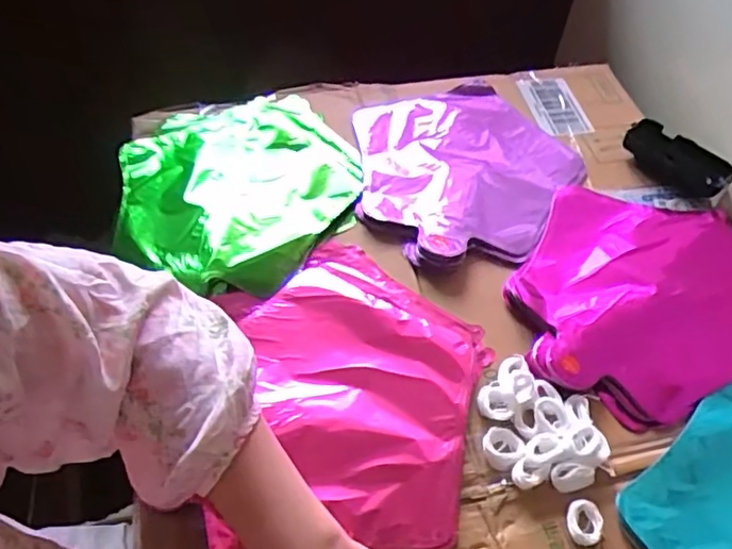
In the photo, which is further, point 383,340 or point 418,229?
point 418,229

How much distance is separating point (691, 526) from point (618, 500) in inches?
1.94

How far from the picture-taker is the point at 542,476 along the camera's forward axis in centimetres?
44.5

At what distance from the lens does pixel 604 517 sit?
439 millimetres

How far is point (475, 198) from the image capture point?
611mm

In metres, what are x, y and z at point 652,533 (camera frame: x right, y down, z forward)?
(0.199, 0.180, 0.424)

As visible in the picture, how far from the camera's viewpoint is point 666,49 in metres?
1.09

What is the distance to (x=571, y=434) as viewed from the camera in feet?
1.50

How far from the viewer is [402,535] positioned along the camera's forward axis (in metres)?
0.42

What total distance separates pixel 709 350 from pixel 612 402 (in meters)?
0.11

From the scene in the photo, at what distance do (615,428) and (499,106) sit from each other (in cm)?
38.3

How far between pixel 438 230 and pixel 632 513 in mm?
284

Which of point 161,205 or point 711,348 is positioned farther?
point 161,205

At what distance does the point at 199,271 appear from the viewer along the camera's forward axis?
0.53 metres

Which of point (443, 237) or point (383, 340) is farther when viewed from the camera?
point (443, 237)

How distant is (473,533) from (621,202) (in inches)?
14.41

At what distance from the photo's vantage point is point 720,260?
0.59 m

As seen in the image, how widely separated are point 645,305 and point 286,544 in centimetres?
37.2

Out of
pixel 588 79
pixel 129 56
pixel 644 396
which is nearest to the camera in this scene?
pixel 644 396

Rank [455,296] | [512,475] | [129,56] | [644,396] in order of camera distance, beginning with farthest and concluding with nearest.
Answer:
1. [129,56]
2. [455,296]
3. [644,396]
4. [512,475]

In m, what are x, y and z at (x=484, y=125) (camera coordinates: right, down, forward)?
(0.131, -0.165, 0.675)

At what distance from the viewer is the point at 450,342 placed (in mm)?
509

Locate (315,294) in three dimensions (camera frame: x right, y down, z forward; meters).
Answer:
(-0.045, 0.017, 0.539)
